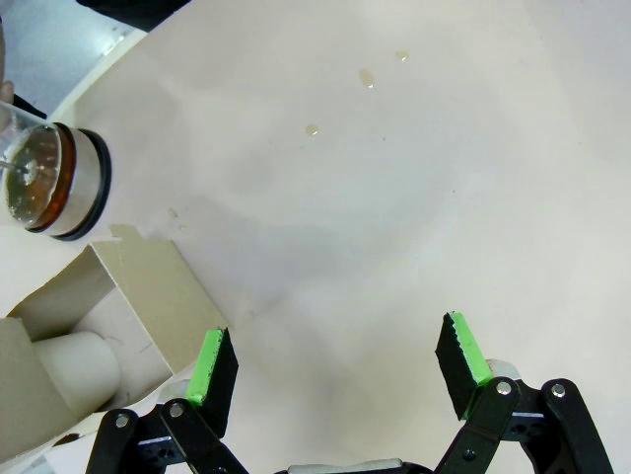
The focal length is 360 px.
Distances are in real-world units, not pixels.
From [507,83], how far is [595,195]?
13.0cm

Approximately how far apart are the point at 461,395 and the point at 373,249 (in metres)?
0.15

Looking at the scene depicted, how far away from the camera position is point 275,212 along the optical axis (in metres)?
0.26

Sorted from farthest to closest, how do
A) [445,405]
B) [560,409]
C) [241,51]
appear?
[241,51] > [445,405] > [560,409]

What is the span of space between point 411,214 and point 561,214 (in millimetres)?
137

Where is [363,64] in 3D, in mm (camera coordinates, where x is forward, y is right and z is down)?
(272, 47, -150)

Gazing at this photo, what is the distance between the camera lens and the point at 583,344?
0.23 meters

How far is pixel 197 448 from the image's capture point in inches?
3.03

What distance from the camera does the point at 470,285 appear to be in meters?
0.24

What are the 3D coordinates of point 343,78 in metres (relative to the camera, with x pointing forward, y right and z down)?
(0.270, 0.030, -0.135)

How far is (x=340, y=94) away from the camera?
26.8 centimetres

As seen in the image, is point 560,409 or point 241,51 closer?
point 560,409

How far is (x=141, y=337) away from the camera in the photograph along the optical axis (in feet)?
0.88

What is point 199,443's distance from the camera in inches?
3.09

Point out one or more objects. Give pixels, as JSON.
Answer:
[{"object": "carrier", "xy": [149, 286]}]

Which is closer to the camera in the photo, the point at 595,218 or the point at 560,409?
the point at 560,409

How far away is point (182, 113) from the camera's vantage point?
273 millimetres

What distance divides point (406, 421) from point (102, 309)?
263 mm
